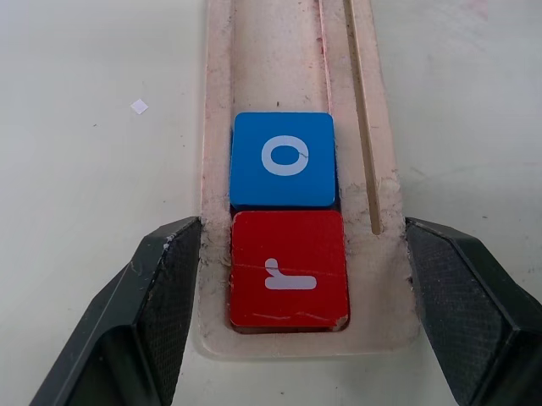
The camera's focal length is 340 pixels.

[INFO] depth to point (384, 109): 11 centimetres
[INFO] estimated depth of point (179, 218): 10 centimetres
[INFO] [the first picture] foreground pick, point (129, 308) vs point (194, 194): point (129, 308)
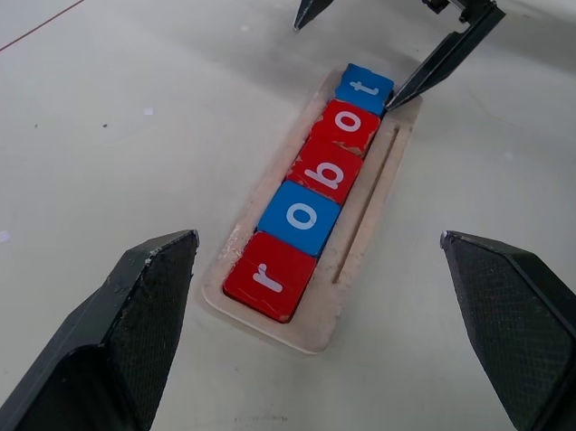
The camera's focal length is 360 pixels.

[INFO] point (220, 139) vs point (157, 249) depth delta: 12 centimetres
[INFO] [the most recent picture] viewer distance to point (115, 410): 6 centimetres
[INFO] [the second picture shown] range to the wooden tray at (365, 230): 18 centimetres
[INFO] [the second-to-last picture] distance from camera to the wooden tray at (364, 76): 11 centimetres
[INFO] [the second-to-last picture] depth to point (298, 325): 9 centimetres
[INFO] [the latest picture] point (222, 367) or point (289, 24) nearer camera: point (222, 367)
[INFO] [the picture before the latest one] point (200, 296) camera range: 9 centimetres
